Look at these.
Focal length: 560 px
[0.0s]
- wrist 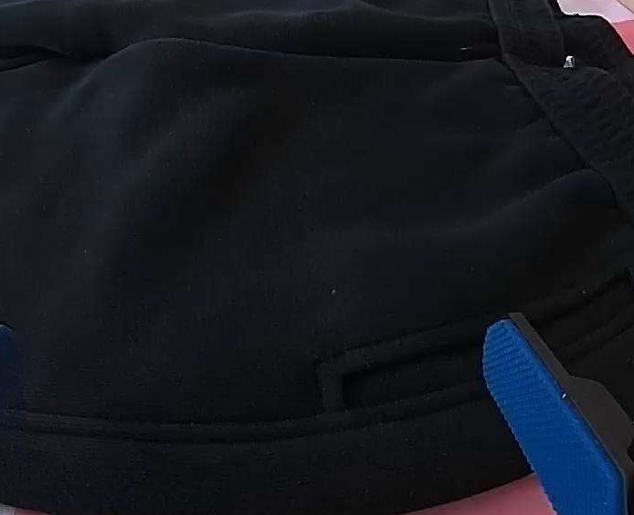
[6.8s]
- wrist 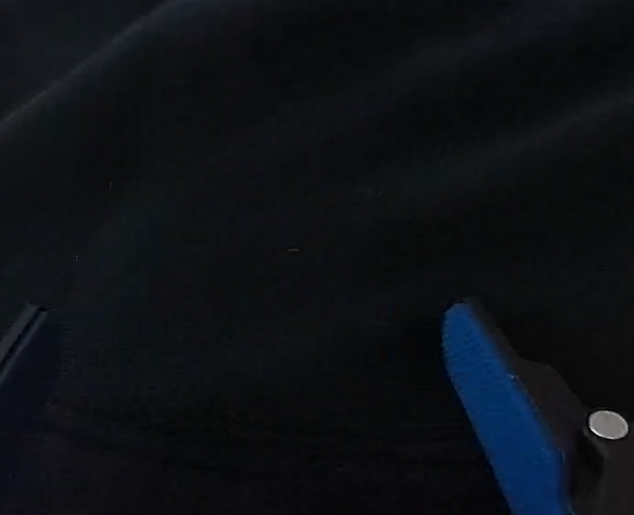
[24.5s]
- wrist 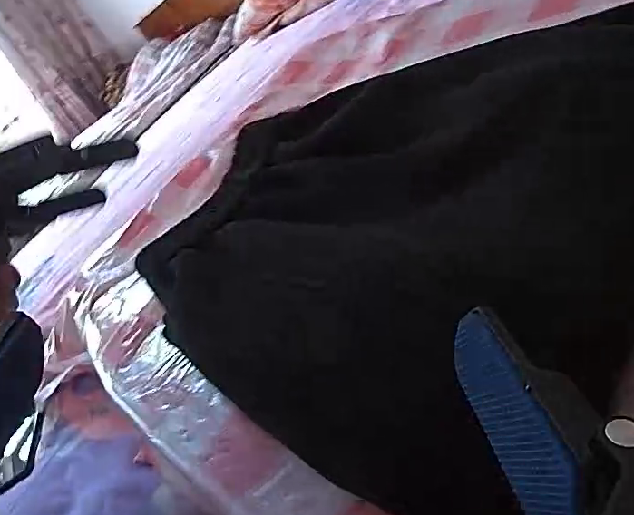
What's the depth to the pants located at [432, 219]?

9.9 inches

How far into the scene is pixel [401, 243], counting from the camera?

9.6 inches

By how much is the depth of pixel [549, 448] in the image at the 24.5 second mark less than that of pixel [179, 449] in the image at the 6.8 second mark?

1.6 inches

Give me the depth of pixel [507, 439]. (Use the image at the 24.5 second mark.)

3.8 inches

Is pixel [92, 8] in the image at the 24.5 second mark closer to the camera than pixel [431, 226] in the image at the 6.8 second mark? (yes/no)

no

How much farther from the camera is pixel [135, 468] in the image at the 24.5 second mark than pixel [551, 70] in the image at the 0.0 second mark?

8.0 inches

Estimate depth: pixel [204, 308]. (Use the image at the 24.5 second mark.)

11.5 inches

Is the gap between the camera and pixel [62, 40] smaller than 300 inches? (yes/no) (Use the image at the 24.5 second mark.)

yes

